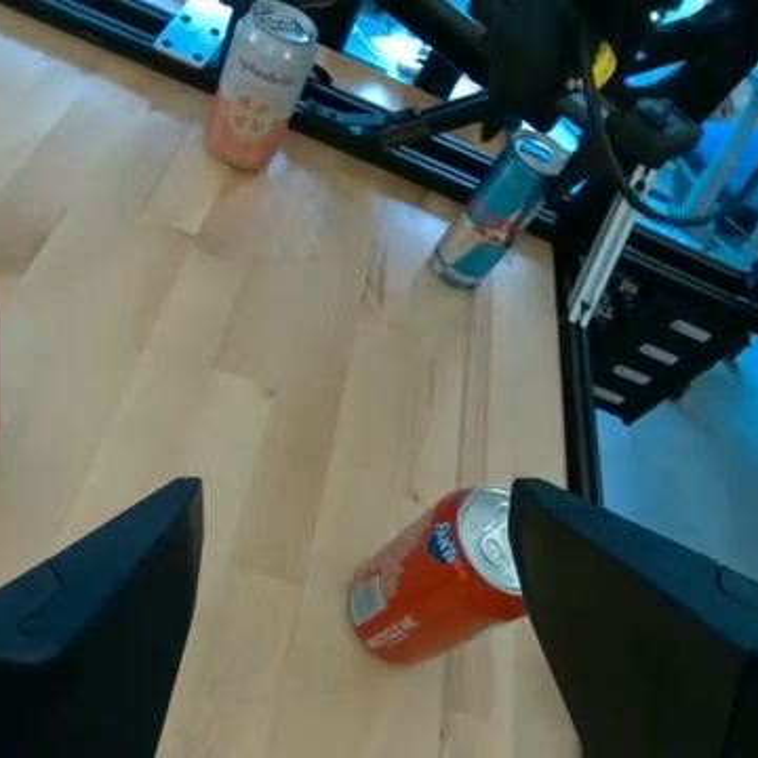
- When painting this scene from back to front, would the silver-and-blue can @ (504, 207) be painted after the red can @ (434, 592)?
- no
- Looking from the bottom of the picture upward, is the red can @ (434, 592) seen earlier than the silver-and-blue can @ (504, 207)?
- yes
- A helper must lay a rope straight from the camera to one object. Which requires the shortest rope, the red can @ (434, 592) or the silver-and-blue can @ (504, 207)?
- the red can
